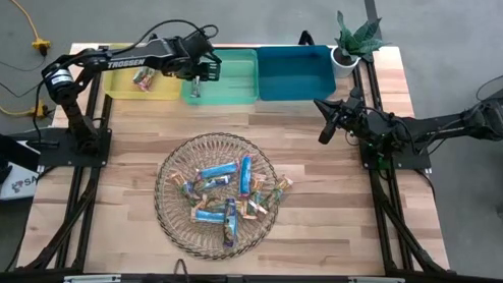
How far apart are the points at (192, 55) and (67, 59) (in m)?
0.30
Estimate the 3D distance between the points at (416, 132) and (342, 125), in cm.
18.4
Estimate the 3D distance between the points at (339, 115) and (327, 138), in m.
0.08
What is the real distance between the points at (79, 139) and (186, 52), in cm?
38.6
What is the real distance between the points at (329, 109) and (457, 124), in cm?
31.7
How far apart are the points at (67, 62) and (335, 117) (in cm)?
69.9
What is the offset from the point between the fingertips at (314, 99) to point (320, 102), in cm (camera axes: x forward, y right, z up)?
-1.5, 1.4, -0.9
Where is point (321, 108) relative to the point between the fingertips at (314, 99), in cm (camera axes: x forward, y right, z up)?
-1.5, 1.7, -2.7
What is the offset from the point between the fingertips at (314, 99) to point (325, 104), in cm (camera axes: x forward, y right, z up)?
-1.4, 2.9, -1.5
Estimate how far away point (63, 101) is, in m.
0.71
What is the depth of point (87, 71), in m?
0.70
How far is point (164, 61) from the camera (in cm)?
80.5
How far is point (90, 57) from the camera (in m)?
0.70
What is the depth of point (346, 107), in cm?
84.8
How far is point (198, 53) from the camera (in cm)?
86.9
